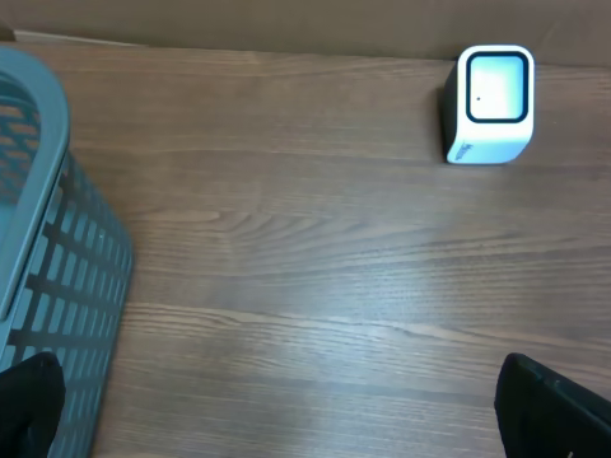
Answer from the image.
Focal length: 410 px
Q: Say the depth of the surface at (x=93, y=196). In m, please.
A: 0.342 meters
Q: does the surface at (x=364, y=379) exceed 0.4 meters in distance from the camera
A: yes
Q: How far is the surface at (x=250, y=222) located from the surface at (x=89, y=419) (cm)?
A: 28.0 centimeters
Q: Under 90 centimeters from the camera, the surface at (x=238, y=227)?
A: yes
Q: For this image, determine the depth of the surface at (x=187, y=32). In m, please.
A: 0.601 meters
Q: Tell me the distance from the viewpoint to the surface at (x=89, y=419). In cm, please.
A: 39.8 centimeters
